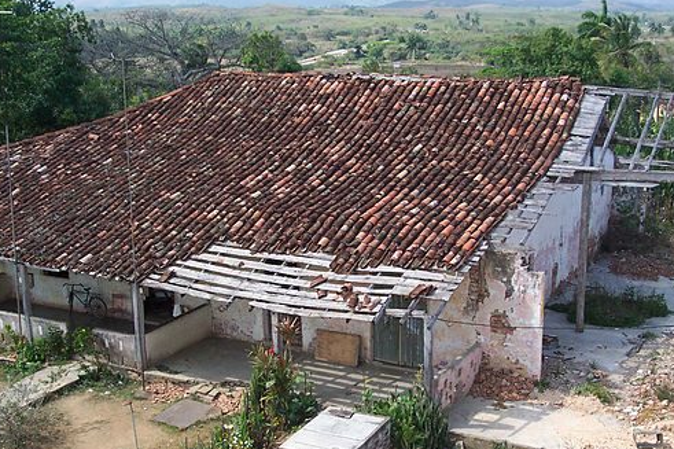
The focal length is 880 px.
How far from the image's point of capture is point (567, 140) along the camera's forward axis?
16.3 m

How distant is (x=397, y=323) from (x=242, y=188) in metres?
3.94

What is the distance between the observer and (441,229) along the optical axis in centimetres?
1405

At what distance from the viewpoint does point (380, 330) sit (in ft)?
50.5

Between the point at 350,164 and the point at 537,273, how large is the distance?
4579 millimetres

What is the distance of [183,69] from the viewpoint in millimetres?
43825

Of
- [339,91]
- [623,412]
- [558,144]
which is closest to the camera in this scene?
[623,412]

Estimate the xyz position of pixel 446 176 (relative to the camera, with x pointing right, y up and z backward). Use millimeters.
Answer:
(1978, 865, -15810)

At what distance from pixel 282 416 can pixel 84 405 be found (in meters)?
3.76

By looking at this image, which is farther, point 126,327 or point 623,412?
point 126,327

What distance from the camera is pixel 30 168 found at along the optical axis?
18.8 meters

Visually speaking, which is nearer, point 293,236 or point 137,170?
point 293,236

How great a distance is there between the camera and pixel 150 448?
12.9m

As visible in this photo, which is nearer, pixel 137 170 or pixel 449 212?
pixel 449 212

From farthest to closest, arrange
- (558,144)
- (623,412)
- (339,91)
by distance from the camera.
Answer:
(339,91) → (558,144) → (623,412)

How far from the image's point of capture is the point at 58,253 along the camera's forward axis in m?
15.6

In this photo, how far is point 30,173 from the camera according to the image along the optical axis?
61.0 ft

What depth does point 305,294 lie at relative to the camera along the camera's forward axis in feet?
44.2

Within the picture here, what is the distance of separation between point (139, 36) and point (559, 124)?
36.1 metres

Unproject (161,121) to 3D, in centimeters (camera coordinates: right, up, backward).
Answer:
(-402, 235, -2019)

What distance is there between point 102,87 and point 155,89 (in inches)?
391

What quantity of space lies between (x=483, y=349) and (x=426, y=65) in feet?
175

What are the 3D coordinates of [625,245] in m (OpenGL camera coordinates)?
(7.24, -0.52, -21.94)
